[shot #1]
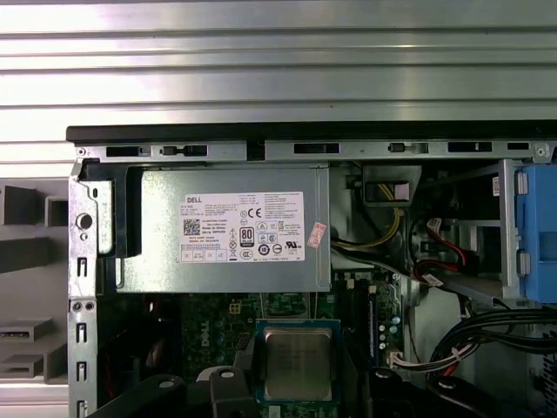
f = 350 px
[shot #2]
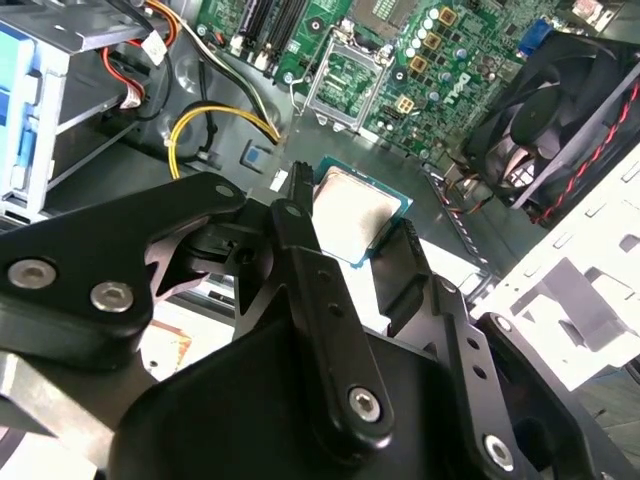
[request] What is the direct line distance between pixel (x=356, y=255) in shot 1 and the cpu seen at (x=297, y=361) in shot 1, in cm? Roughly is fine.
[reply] Approximately 23 centimetres
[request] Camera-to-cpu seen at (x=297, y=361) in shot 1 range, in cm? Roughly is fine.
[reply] Approximately 14 centimetres
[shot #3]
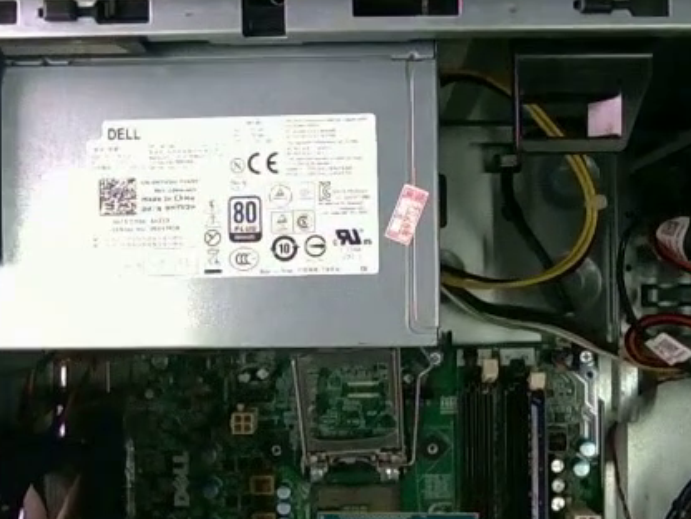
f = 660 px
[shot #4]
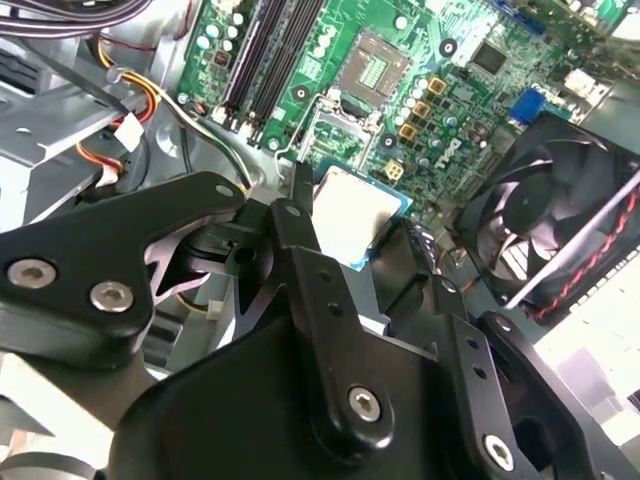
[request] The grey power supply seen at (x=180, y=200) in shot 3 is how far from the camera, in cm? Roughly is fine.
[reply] Approximately 18 centimetres
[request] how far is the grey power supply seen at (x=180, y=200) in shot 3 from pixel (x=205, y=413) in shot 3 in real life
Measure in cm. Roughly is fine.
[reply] Approximately 17 centimetres
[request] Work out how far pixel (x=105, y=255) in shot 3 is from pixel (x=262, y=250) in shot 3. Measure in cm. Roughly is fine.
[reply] Approximately 4 centimetres
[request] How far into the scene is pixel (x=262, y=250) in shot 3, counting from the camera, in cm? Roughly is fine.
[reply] Approximately 18 centimetres
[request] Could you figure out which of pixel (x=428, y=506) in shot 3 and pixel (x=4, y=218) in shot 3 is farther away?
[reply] Pixel (x=428, y=506) in shot 3
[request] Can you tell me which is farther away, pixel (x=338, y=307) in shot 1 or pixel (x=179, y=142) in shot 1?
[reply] Pixel (x=338, y=307) in shot 1
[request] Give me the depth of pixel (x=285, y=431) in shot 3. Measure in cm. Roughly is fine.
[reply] Approximately 31 centimetres
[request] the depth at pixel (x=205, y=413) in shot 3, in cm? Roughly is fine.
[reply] Approximately 31 centimetres
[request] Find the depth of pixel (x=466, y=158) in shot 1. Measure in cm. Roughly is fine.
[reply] Approximately 21 centimetres
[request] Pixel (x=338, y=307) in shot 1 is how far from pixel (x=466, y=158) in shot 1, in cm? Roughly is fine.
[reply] Approximately 20 centimetres
